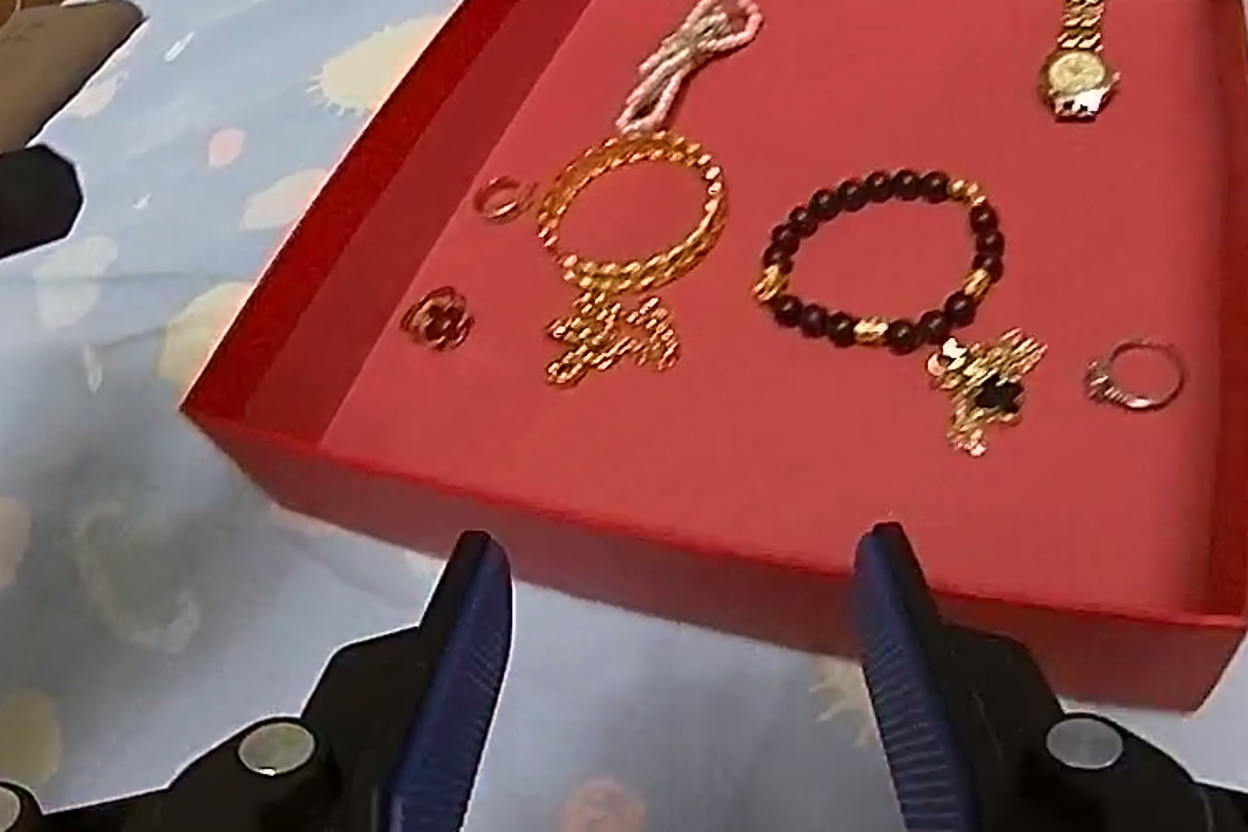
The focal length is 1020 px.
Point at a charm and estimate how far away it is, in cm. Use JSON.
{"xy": [597, 335], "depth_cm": 27.9}
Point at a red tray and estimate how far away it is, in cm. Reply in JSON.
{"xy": [718, 484], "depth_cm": 24.1}
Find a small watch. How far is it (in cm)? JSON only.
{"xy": [1076, 80], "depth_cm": 28.0}
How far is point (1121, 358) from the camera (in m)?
0.229
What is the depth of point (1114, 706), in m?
0.179
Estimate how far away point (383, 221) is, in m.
0.300
